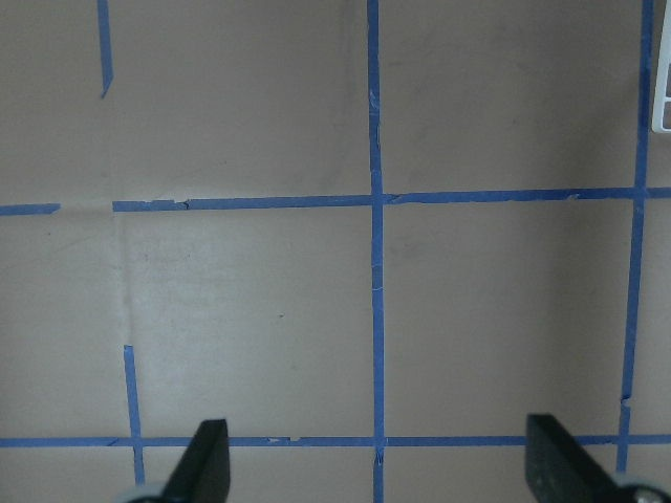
If I'm looking through this camera, how far away is the spot at (346,430)? Report lengths in meters. Answer in JSON.
Answer:
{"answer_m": 0.485}
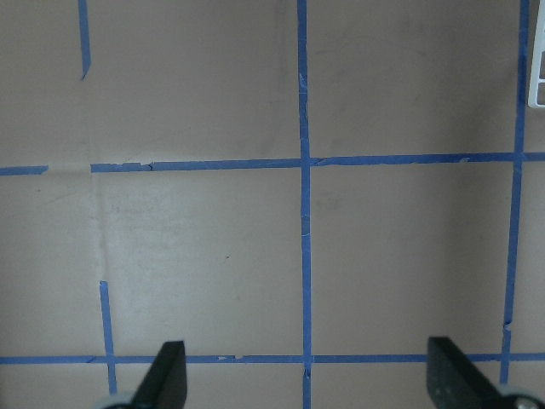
If I'm looking through this camera, how far away is the spot at (164,350)? Report lengths in meters. Answer in JSON.
Answer:
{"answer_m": 0.137}
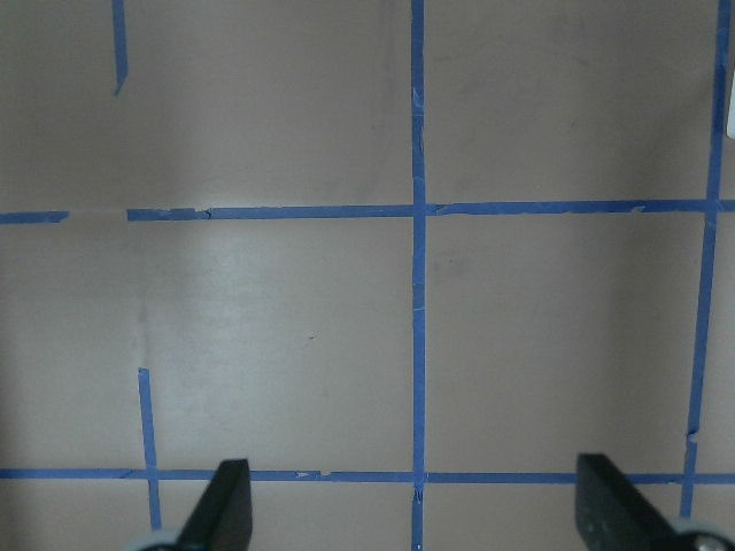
If I'm looking through this camera, how far away is the spot at (256,107)? Report lengths in meters. Answer in JSON.
Answer:
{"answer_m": 0.442}
